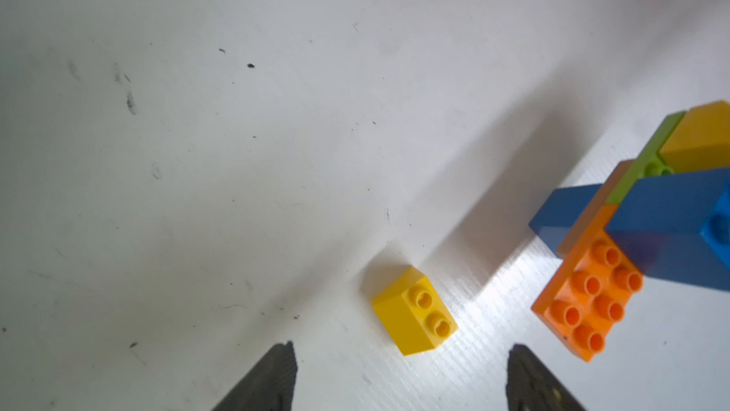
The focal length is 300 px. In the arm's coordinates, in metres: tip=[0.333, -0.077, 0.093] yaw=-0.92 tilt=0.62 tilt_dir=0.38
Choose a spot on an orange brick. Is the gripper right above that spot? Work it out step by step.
Orange brick: at (581, 302)
Where the gripper would land: (378, 307)
Gap right in the picture ≈ 0.086 m
Gap up in the picture ≈ 0.007 m
Picture right, in the arm's axes = (cos(yaw), sin(yaw)) = (cos(-0.92), sin(-0.92)) = (0.606, -0.796)
Picture up, in the arm's axes = (-sin(yaw), cos(yaw)) = (0.796, 0.606)
Move = gap right · picture right + gap up · picture up = 0.086 · (0.606, -0.796) + 0.007 · (0.796, 0.606) = (0.058, -0.064) m
Goal = tip + move = (0.333, -0.077) + (0.058, -0.064) = (0.391, -0.141) m
Length of the move = √(0.058² + (-0.064)²) = 0.086 m
Lined up (within 0.02 m)? 0.086 ≥ 0.02, so no
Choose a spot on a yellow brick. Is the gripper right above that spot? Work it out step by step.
Yellow brick: at (409, 307)
Where the gripper would land: (378, 307)
Gap right in the picture ≈ 0.013 m
Gap up in the picture ≈ 0.003 m
Picture right, in the arm's axes = (cos(yaw), sin(yaw)) = (cos(-0.92), sin(-0.92)) = (0.606, -0.796)
Picture up, in the arm's axes = (-sin(yaw), cos(yaw)) = (0.796, 0.606)
Move = gap right · picture right + gap up · picture up = 0.013 · (0.606, -0.796) + 0.003 · (0.796, 0.606) = (0.010, -0.009) m
Goal = tip + move = (0.333, -0.077) + (0.010, -0.009) = (0.343, -0.086) m
Length of the move = √(0.010² + (-0.009)²) = 0.013 m
Lined up (within 0.02 m)? 0.013 < 0.02, so yes
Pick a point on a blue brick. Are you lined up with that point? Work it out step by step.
Blue brick: at (694, 226)
Where the gripper would land: (378, 307)
Gap right in the picture ≈ 0.101 m
Gap up in the picture ≈ 0.039 m
Picture right, in the arm's axes = (cos(yaw), sin(yaw)) = (cos(-0.92), sin(-0.92)) = (0.606, -0.796)
Picture up, in the arm's axes = (-sin(yaw), cos(yaw)) = (0.796, 0.606)
Move = gap right · picture right + gap up · picture up = 0.101 · (0.606, -0.796) + 0.039 · (0.796, 0.606) = (0.092, -0.057) m
Goal = tip + move = (0.333, -0.077) + (0.092, -0.057) = (0.425, -0.134) m
Length of the move = √(0.092² + (-0.057)²) = 0.108 m
Lined up (within 0.02 m)? 0.108 ≥ 0.02, so no
